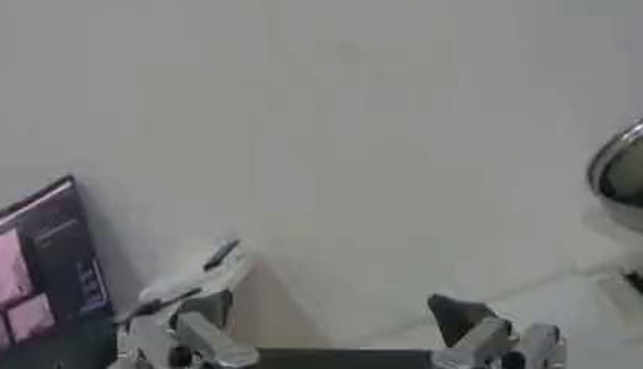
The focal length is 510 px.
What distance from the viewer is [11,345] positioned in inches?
34.74

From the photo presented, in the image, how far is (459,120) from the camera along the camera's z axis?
691mm

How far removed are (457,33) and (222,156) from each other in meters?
0.39

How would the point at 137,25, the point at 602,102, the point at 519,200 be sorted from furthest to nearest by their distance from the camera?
the point at 137,25, the point at 519,200, the point at 602,102

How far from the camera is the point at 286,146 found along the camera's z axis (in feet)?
2.49

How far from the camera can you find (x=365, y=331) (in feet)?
2.66

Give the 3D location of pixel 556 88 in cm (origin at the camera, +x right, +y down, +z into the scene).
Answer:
(29.9, -12.3, 65.1)

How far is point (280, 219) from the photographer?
31.13 inches

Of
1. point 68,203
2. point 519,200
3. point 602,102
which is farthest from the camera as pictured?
point 68,203

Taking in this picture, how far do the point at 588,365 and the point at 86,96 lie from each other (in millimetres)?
786

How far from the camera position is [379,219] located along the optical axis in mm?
757

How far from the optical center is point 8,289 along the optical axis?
881 millimetres

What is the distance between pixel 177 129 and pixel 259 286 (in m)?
0.28

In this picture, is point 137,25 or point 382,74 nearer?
point 382,74

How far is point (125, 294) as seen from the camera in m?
0.88

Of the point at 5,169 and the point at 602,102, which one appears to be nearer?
the point at 602,102

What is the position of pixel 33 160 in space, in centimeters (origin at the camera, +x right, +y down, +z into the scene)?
(-49.8, -4.1, 85.7)

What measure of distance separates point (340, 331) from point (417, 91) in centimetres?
39.8

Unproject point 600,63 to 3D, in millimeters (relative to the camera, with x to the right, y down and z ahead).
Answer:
(344, -149, 629)

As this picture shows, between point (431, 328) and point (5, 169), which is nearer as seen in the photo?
point (431, 328)

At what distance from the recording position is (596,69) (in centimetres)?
63.2

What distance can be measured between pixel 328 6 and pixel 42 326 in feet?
2.33

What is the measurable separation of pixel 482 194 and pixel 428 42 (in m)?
0.22
